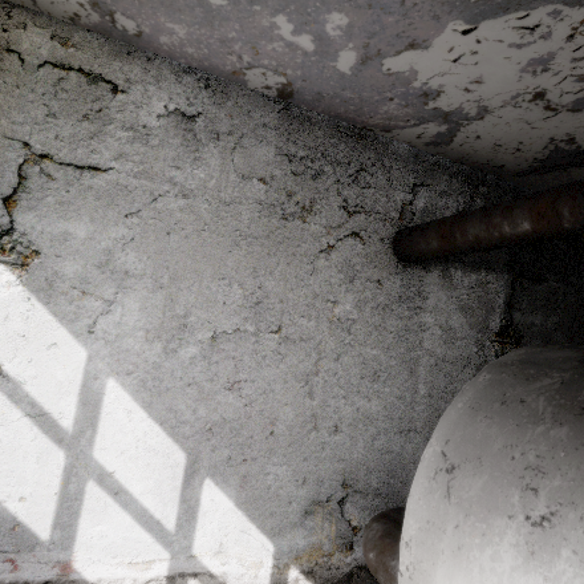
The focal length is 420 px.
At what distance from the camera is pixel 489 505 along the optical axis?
293cm

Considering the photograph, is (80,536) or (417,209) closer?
(80,536)

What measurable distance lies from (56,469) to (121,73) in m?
4.89

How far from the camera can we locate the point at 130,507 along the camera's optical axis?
5.31m

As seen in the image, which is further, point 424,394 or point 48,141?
point 424,394

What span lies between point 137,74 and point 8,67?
143 centimetres

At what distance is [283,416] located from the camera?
20.0ft

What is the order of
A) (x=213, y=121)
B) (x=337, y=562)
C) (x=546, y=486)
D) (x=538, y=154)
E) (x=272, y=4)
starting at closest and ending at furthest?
(x=546, y=486)
(x=272, y=4)
(x=213, y=121)
(x=337, y=562)
(x=538, y=154)

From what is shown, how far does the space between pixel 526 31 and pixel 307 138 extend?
3.10 meters

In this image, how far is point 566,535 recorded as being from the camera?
246cm

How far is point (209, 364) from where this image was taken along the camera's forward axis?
5.72 m

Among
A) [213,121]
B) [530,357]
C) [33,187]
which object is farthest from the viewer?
[213,121]

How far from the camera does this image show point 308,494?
6.21m

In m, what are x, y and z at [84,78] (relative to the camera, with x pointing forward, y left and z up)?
(5.22, 2.60, 2.68)

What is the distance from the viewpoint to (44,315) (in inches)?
197

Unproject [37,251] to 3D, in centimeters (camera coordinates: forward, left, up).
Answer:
(500, 297, 49)

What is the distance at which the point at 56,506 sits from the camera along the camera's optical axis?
5.02 meters

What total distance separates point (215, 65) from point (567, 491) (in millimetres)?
5904

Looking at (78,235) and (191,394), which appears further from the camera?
(191,394)

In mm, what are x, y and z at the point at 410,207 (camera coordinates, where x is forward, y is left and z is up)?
(7097, -2020, 1446)

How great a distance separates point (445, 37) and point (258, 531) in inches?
258

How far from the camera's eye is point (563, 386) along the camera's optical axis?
3.18 meters

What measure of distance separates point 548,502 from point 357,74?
16.5 feet
